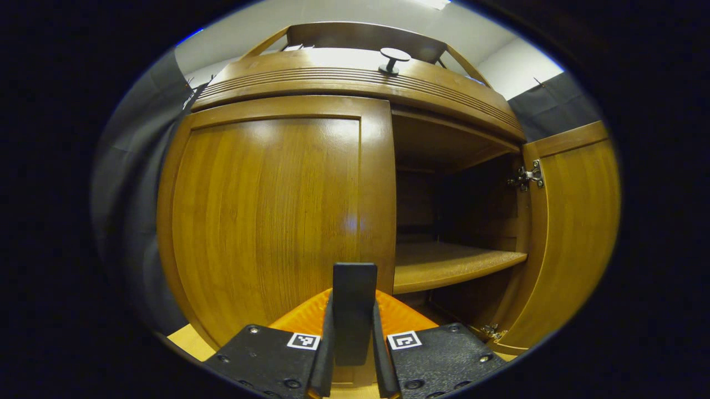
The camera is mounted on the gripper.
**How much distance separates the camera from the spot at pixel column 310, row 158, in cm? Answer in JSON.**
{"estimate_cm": 14.8}

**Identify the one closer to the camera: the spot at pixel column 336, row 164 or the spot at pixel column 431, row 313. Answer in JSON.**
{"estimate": "spot at pixel column 336, row 164"}

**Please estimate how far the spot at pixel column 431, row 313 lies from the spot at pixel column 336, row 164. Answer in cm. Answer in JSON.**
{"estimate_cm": 59.2}

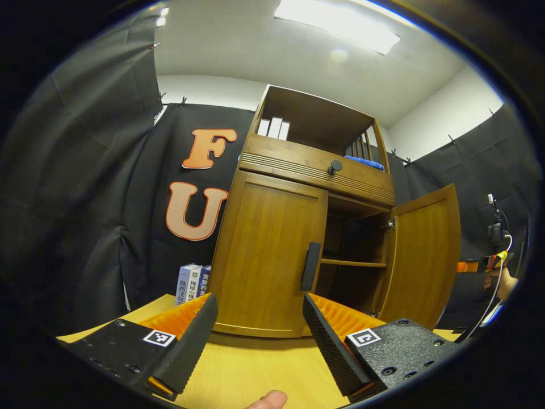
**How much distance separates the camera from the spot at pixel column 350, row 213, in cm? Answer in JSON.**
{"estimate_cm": 72.2}

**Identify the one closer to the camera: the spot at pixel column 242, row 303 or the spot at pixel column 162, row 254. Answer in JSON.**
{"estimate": "spot at pixel column 242, row 303"}

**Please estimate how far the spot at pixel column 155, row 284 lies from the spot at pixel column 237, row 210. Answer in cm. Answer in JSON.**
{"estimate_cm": 81.8}

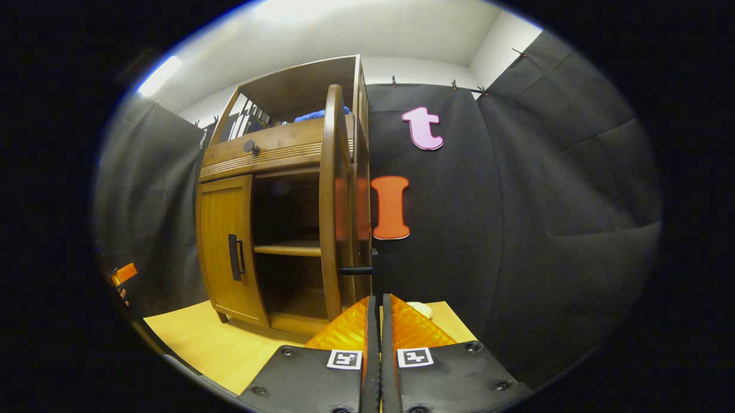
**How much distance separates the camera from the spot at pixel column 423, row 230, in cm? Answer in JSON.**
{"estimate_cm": 86.7}

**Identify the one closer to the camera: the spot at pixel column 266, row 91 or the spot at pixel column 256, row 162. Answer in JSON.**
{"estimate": "spot at pixel column 256, row 162"}

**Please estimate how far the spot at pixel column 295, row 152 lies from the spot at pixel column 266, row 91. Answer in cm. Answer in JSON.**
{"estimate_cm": 67.5}

